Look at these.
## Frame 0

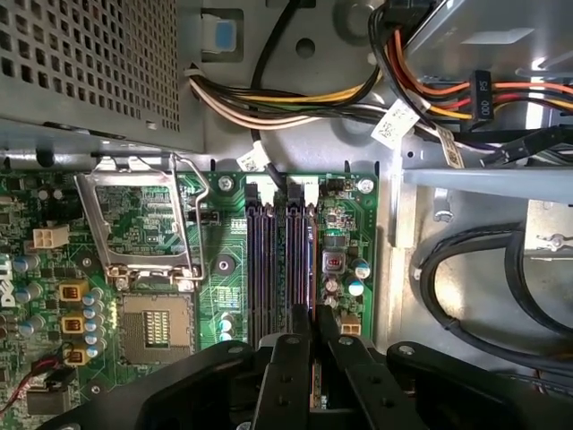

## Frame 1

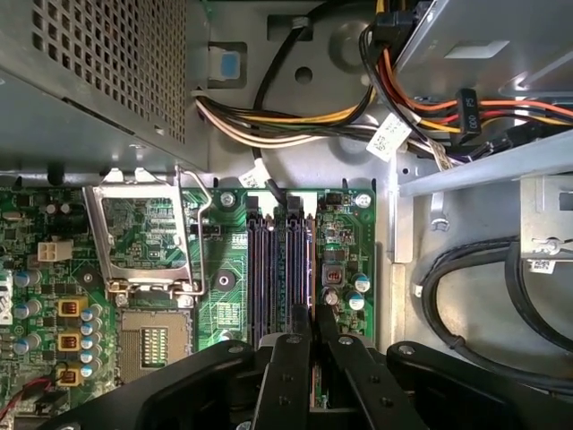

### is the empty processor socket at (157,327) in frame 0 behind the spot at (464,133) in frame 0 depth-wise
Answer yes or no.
yes

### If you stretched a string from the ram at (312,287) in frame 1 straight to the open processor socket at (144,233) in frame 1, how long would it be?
95 mm

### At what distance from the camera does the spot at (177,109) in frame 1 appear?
150 mm

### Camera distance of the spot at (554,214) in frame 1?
143 mm

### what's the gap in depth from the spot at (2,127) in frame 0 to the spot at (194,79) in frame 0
93 mm

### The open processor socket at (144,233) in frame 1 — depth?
190 mm

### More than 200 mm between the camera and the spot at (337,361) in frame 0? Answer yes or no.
no

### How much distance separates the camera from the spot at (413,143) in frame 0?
182 mm

